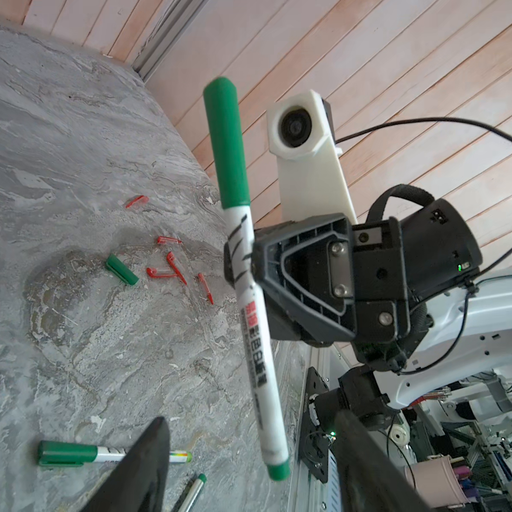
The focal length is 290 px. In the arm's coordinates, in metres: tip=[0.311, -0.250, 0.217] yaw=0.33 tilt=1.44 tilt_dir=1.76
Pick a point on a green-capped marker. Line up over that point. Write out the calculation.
Green-capped marker: pixel (252, 310)
Going straight down, the gripper lands: below the image
Gap right in the image ~ -0.009 m
Gap up in the image ~ 0.037 m
Image right, in the arm's axes = (cos(yaw), sin(yaw)) = (cos(0.33), sin(0.33)) = (0.946, 0.324)
Image up, in the arm's axes = (-sin(yaw), cos(yaw)) = (-0.324, 0.946)
Move = gap right * image right + gap up * image up = -0.009 * (0.946, 0.324) + 0.037 * (-0.324, 0.946) = (-0.021, 0.032) m
Goal = tip + move = (0.311, -0.250) + (-0.021, 0.032) = (0.290, -0.218) m
Length of the move = sqrt((-0.021)**2 + 0.032**2) = 0.038 m
Lined up to begin with (within 0.02 m)? 0.038 >= 0.02, so no
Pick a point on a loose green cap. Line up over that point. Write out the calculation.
Loose green cap: pixel (122, 270)
Going straight down, the gripper lands: below the image
Gap right in the image ~ -0.020 m
Gap up in the image ~ 0.211 m
Image right, in the arm's axes = (cos(yaw), sin(yaw)) = (cos(0.33), sin(0.33)) = (0.946, 0.324)
Image up, in the arm's axes = (-sin(yaw), cos(yaw)) = (-0.324, 0.946)
Move = gap right * image right + gap up * image up = -0.020 * (0.946, 0.324) + 0.211 * (-0.324, 0.946) = (-0.087, 0.193) m
Goal = tip + move = (0.311, -0.250) + (-0.087, 0.193) = (0.224, -0.057) m
Length of the move = sqrt((-0.087)**2 + 0.193**2) = 0.212 m
Lined up to begin with (within 0.02 m)? 0.212 >= 0.02, so no
